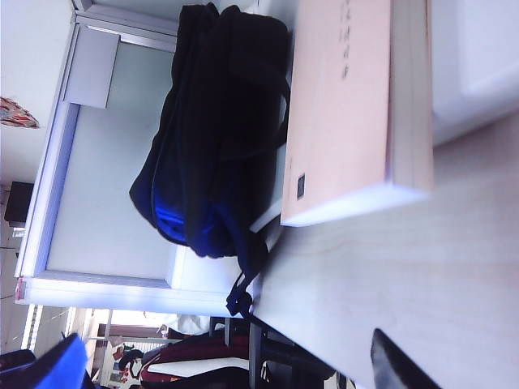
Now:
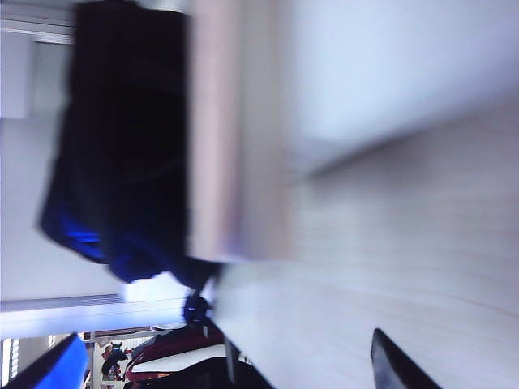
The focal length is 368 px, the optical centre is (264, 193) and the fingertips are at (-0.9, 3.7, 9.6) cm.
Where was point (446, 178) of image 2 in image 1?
out of view
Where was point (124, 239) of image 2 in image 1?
[214, 208]
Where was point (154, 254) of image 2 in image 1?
[232, 230]
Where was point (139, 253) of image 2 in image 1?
[222, 225]
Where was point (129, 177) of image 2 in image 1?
[223, 155]
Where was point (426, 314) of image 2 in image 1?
out of view
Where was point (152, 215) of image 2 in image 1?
[236, 193]
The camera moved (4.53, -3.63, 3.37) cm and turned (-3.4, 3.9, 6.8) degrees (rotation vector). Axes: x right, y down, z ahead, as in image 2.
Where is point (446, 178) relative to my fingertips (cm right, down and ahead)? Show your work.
Same point in image 1: out of view, so can't triangulate
Depth ≈ 13.1 cm
Right of the camera = (x - centre x) * depth / focal length = (446 - 264) * 13.1 / 368 = 6.5 cm
Down from the camera = (y - centre y) * depth / focal length = (178 - 193) * 13.1 / 368 = -0.5 cm
Offset = (right, down, depth) - fingertips = (6.5, -0.5, 13.1) - (-0.9, 3.7, 9.6) = (7.4, -4.2, 3.5) cm
Would the fingertips close on that exact spot? no
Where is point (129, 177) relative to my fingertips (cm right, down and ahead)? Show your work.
Same point in image 1: (223, 155)
Lens distortion: small
With the camera's turn undone = (223, 155) rotated by (3.4, -3.9, -6.8) degrees = (191, 139)
Disparity in x = 191 - 129 = 62 px
Pixels from centre = 191 - 264 = -73 px
Depth = (focal length * move right - pixels from centre * move ahead) / disparity = (368 * 4.53 - (-73) * 3.37) / 62 = (1667.04 - (-246.01)) / 62 = 1913.05 / 62 = 30.9 cm
Right of the camera = (x - centre x) * depth / focal length = (129 - 264) * 30.9 / 368 = -11.3 cm
Down from the camera = (y - centre y) * depth / focal length = (177 - 193) * 30.9 / 368 = -1.3 cm
Offset = (right, down, depth) - fingertips = (-11.3, -1.3, 30.9) - (-0.9, 3.7, 9.6) = (-10.4, -5.0, 21.3) cm
Would the fingertips close on that exact spot? no
